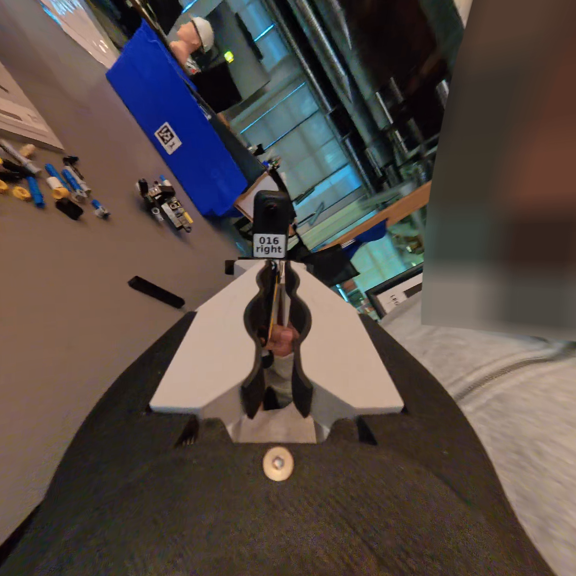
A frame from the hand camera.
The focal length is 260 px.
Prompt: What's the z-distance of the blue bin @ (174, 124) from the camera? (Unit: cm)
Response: I'd estimate 42.3 cm.

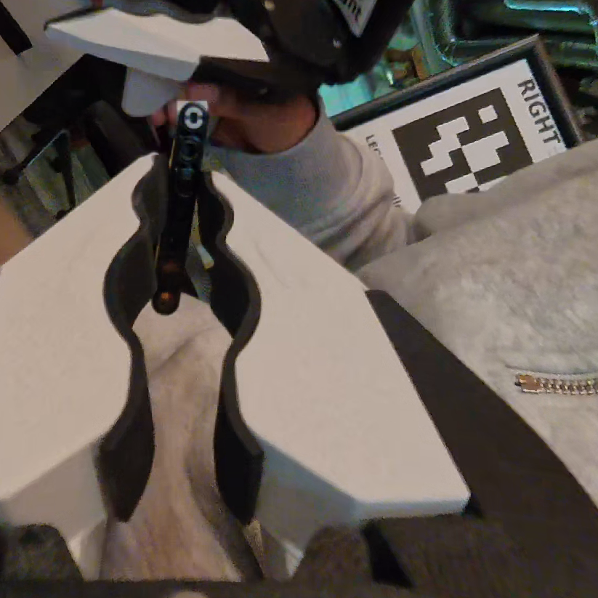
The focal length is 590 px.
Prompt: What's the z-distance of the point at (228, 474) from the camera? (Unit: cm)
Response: I'd estimate 8.4 cm.

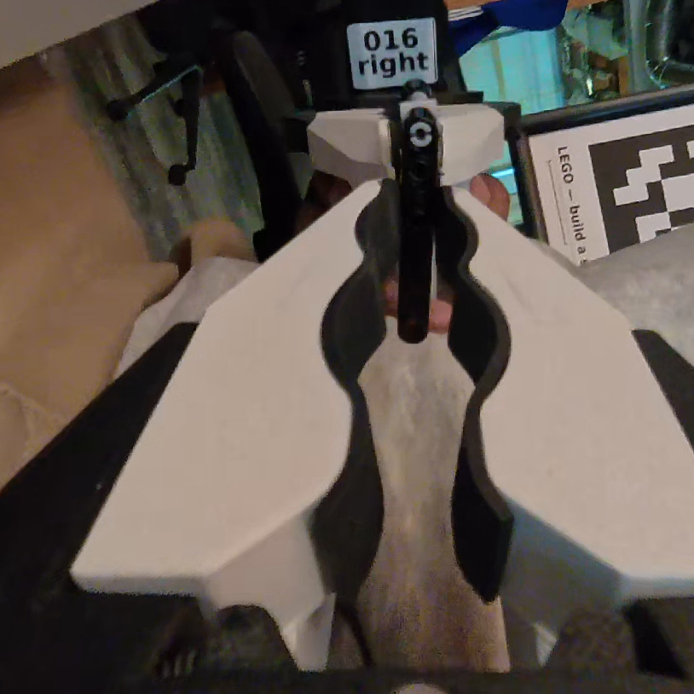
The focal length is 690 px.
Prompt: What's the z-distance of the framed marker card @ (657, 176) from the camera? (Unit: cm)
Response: I'd estimate 73.6 cm.

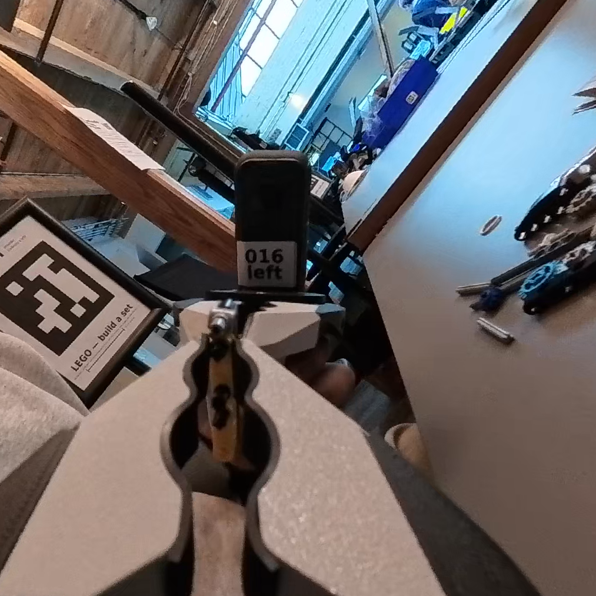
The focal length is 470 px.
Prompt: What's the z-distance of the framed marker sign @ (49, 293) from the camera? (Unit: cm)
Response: I'd estimate 73.2 cm.

